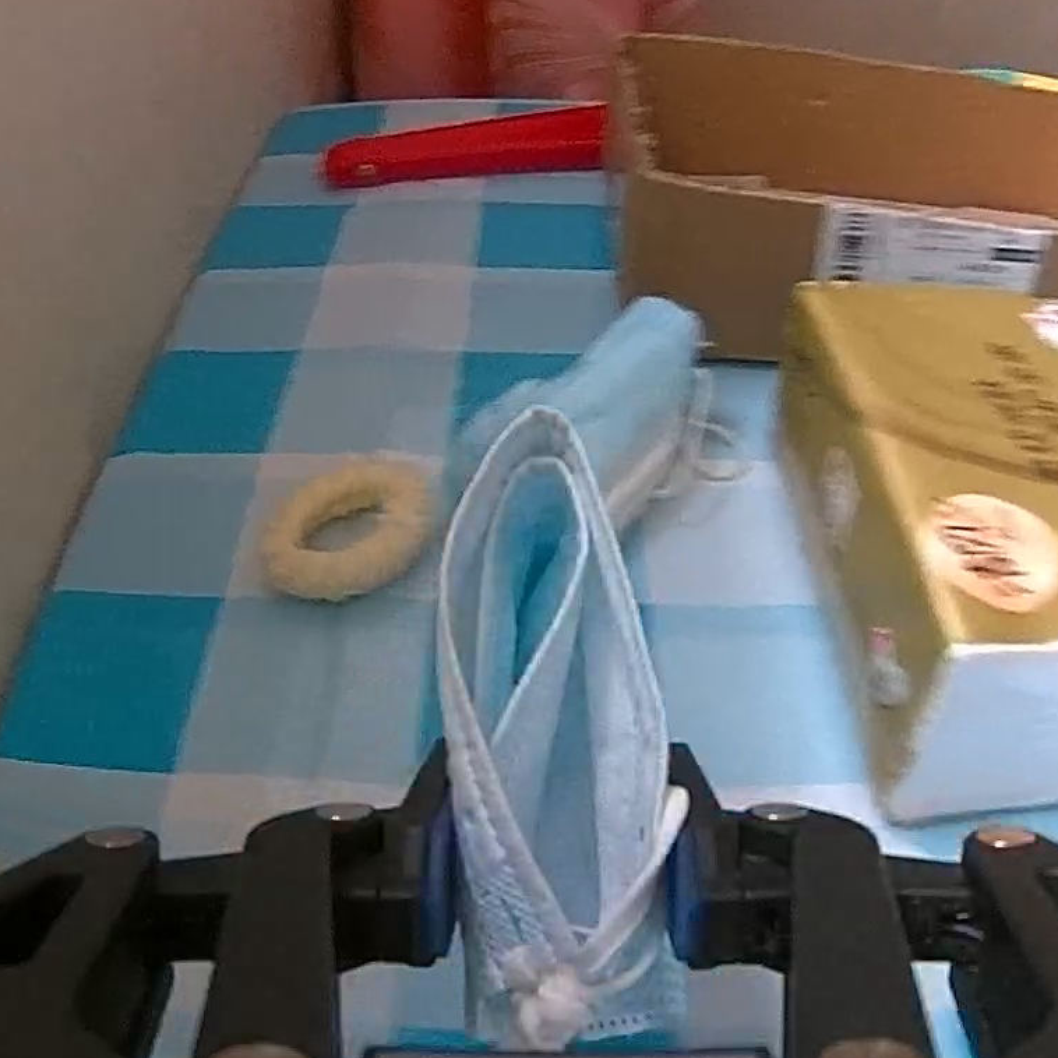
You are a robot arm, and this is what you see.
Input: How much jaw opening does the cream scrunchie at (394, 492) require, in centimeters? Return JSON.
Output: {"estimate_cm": 4.6}
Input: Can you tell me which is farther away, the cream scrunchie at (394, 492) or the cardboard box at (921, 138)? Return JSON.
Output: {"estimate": "cardboard box"}
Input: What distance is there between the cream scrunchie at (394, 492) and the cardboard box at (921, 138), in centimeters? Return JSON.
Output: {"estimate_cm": 28.8}
